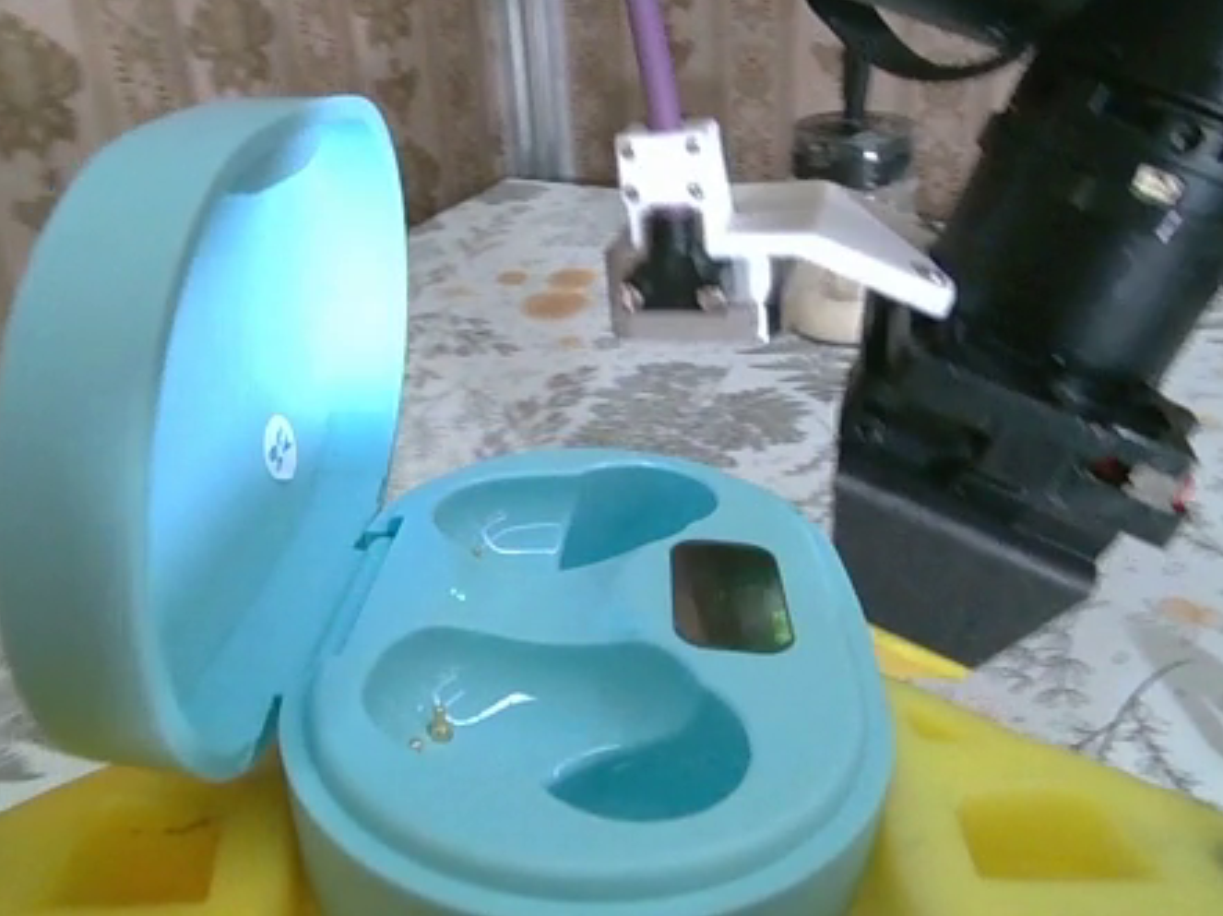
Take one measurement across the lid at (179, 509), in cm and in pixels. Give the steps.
Real size: about 3.8 cm
Edges: (141, 763), (242, 101)
Apparent size = sqrt((242 - 141)^2 + (763 - 101)^2) = 670 px
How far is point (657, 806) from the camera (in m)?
0.07
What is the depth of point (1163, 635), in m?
0.35
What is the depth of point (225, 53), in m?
0.64
